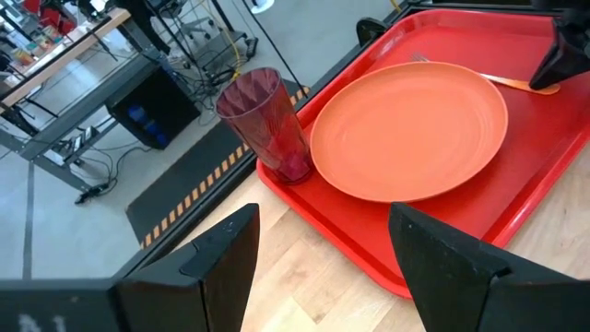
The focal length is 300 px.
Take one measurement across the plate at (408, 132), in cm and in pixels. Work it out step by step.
Physical size ≈ 24.2 cm
Edge pixels: (312, 151), (506, 112)
Size in the image = √((506 - 312)² + (151 - 112)²) = 198 px
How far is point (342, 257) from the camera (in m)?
0.357
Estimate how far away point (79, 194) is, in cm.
263.3
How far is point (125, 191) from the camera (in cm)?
236.4
